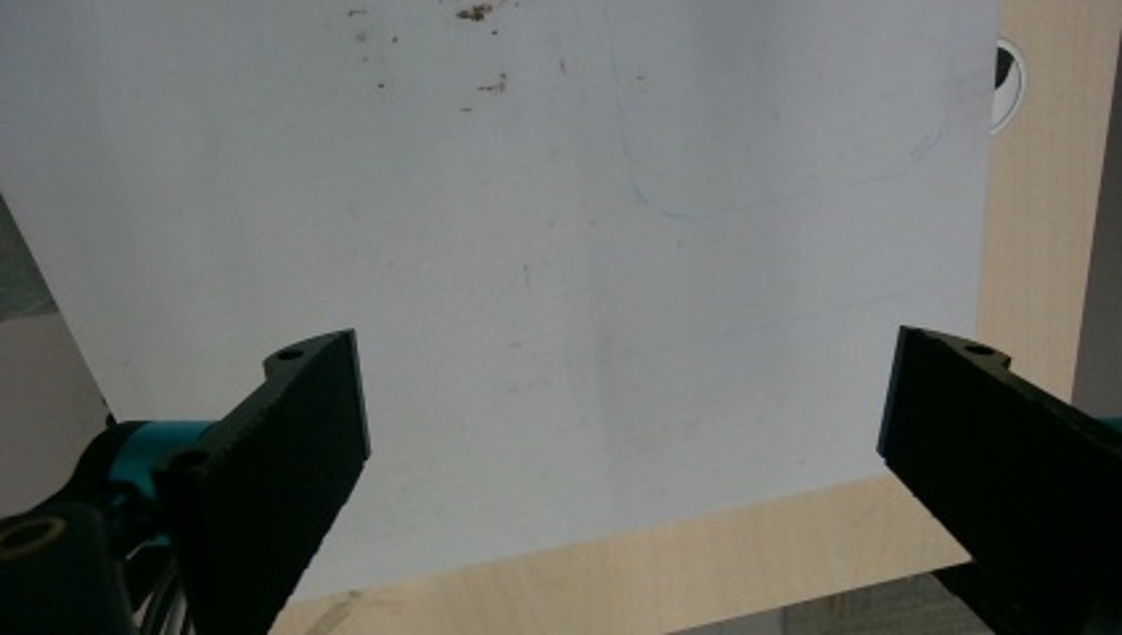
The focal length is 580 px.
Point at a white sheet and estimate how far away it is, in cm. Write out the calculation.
Location: (596, 265)
Edge pixels: (56, 300), (975, 300)
Apparent size = 975 - 56 = 919 px
True size: about 51.6 cm
Depth = focal length * true size / apparent size = 580 * 51.6 / 919 = 32.6 cm
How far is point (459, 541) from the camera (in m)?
0.363
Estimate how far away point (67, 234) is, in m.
0.281
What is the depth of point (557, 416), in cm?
34.3
